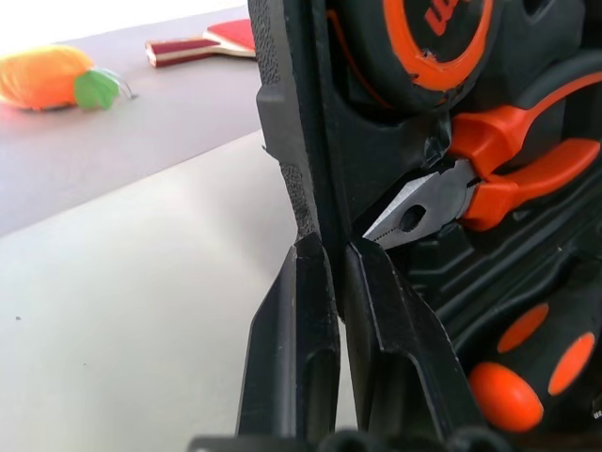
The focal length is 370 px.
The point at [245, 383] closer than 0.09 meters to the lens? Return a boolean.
True
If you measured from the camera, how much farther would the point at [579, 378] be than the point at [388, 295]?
The point at [579, 378] is farther by 0.038 meters.
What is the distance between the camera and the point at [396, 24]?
Approximately 0.076 meters.
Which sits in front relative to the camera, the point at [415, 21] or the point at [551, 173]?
The point at [415, 21] is closest.
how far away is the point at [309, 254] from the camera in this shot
0.082 meters or so.
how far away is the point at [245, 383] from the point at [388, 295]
That's roughly 0.030 meters.
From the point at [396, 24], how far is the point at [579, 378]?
Best guess: 0.110 meters.
